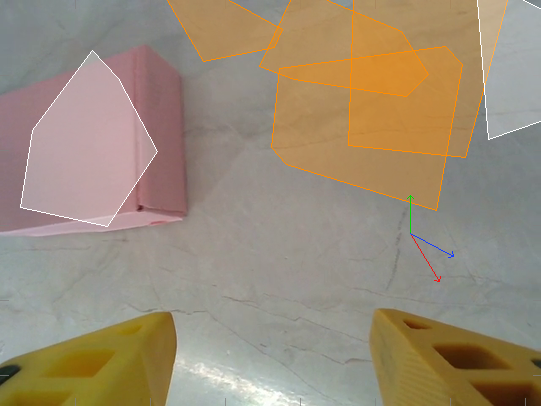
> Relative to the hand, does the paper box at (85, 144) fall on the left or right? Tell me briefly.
Left!
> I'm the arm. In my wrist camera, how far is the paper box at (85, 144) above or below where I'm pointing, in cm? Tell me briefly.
1.5 centimeters up in the wrist view.
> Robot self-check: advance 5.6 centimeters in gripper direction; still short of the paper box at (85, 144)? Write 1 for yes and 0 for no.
1
